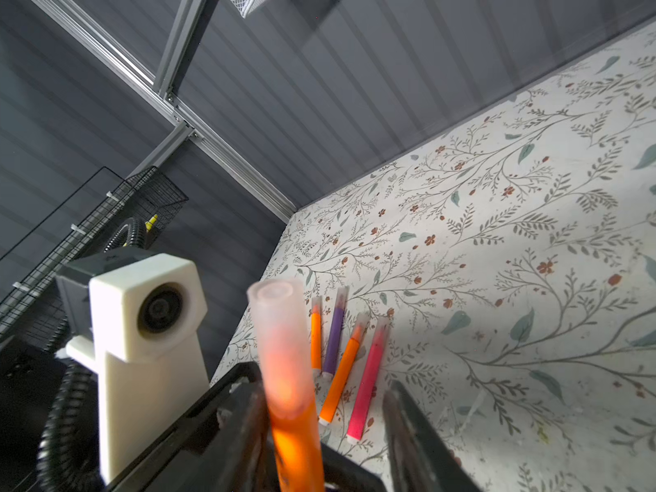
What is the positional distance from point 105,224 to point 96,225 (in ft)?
0.059

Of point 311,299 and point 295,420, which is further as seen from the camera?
point 311,299

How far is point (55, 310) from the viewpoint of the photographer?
0.521 metres

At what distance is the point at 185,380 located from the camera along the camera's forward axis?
5.40 inches

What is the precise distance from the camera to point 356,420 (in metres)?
0.305

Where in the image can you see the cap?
(279, 336)

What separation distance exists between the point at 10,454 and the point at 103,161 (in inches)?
26.00

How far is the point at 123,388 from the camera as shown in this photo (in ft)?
0.359

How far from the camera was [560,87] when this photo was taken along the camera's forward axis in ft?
1.209

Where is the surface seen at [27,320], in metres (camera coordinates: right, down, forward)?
(-0.537, 0.124, 0.494)

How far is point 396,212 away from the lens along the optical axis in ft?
1.581

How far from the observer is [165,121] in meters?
0.721

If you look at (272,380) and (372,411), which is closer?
(272,380)

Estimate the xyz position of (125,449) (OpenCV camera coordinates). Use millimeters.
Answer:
(-84, 79, 116)

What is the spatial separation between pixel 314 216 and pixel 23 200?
58.4 centimetres

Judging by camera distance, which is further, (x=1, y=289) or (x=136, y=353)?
(x=1, y=289)

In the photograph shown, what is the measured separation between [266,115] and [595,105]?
603 mm

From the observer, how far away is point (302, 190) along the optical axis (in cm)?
84.5
